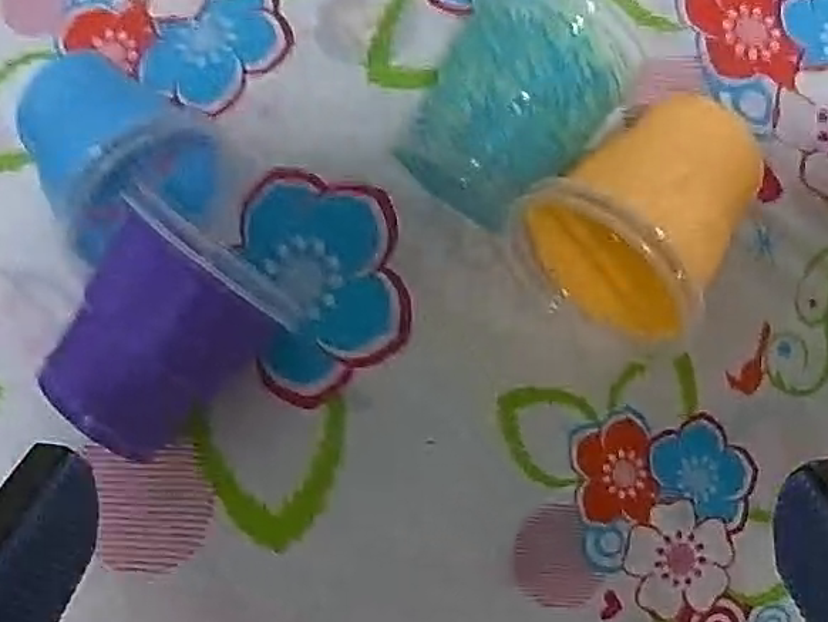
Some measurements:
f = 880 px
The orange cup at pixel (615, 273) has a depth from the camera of 32 cm.
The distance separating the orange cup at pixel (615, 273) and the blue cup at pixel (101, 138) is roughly 19 cm.
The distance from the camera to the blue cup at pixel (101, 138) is 29 cm.
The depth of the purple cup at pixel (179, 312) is 27 cm.
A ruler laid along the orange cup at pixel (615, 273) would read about 9 cm.
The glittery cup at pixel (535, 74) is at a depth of 30 cm.
